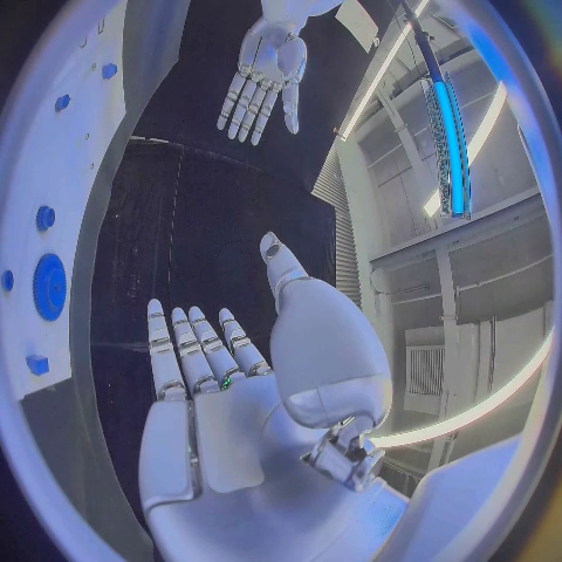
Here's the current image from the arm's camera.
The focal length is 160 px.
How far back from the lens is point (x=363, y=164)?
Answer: Point (x=363, y=164) sits about 1990 mm away.
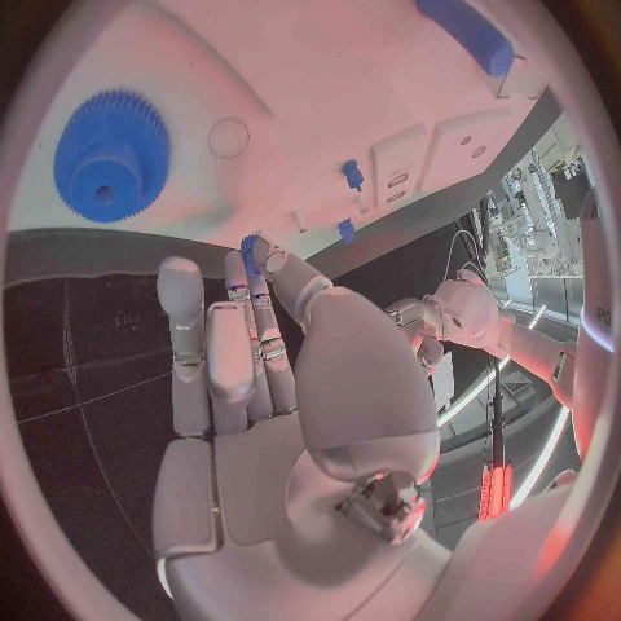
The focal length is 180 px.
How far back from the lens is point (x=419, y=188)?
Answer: Point (x=419, y=188) sits about 185 mm away.
